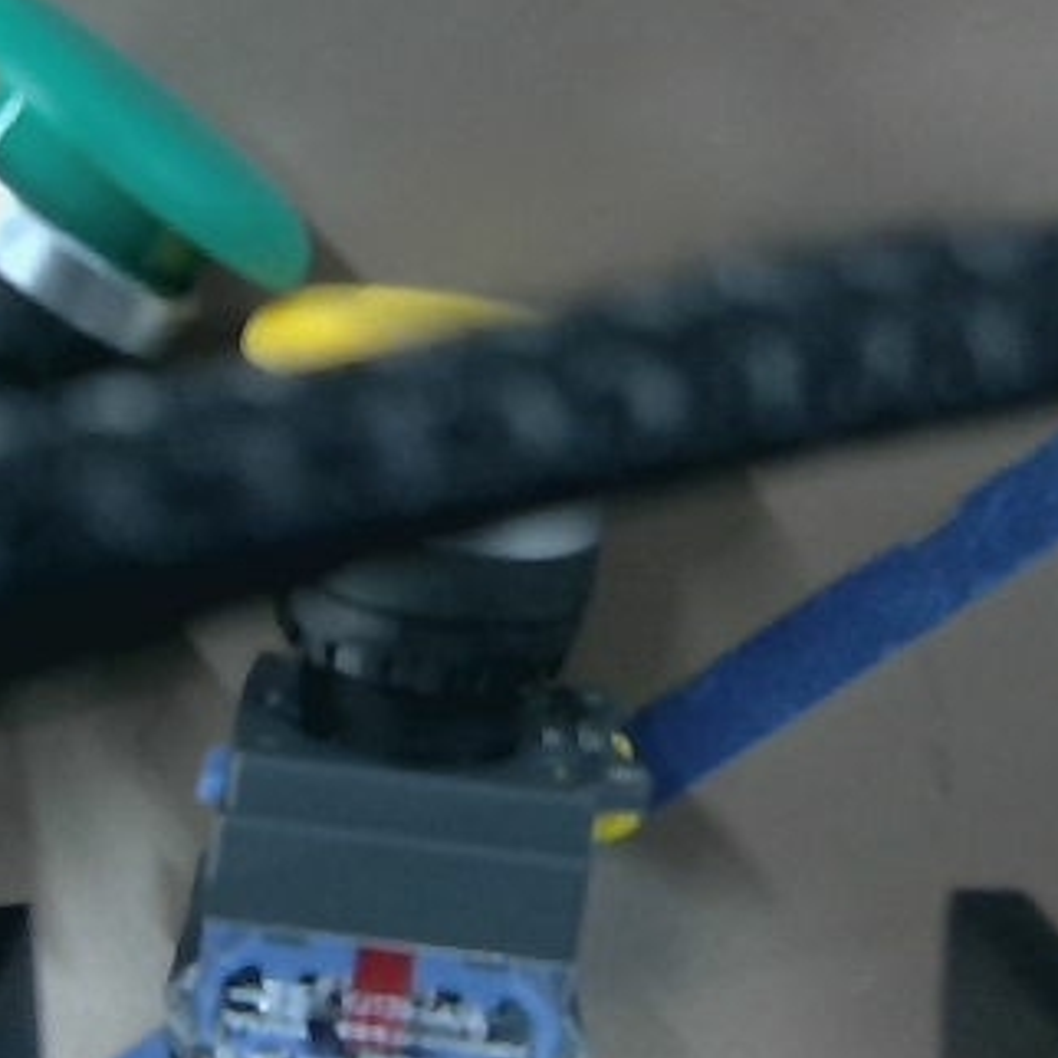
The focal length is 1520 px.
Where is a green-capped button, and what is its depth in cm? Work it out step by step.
Pixel: (77, 129)
Opposite edges: (55, 222), (160, 87)
Apparent size = √((160 - 55)² + (222 - 87)²) = 171 px
Physical size ≈ 1.5 cm
Depth = focal length × physical size / apparent size = 1520 × 1.5 / 171 = 13.3 cm
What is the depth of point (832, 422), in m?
0.155
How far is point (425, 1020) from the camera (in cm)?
13.6
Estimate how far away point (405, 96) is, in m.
0.154
